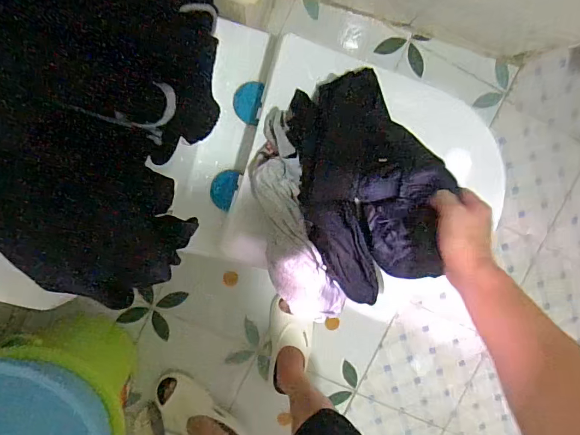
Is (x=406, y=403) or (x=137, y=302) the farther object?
(x=406, y=403)

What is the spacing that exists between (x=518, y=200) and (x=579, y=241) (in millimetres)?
209

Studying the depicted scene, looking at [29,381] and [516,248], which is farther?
[516,248]

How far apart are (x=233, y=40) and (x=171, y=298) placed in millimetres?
699

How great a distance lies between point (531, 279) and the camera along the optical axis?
113.6cm

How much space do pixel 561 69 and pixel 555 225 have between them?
1.362 ft

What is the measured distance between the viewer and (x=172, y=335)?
3.532 ft

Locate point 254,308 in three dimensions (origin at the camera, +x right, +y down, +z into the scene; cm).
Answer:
(-9.4, 24.2, 110.1)

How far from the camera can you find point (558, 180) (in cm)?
112.9

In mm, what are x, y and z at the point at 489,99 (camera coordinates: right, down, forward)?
(529, -313, 1095)

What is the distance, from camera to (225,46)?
61.1 centimetres

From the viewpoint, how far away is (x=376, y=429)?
1.17 meters

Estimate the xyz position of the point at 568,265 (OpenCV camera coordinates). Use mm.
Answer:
(777, 134, 1152)

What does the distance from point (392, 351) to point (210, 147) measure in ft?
2.65

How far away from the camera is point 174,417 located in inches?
42.00

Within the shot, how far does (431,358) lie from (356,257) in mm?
712

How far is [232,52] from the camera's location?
617mm

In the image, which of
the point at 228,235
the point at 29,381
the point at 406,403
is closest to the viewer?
the point at 228,235

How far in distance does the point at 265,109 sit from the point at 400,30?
0.62 metres

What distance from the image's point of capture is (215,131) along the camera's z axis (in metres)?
0.64

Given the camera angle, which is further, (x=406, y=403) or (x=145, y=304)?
(x=406, y=403)

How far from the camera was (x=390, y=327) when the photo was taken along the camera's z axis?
44.63 inches

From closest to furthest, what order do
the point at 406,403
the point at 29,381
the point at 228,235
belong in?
1. the point at 228,235
2. the point at 29,381
3. the point at 406,403
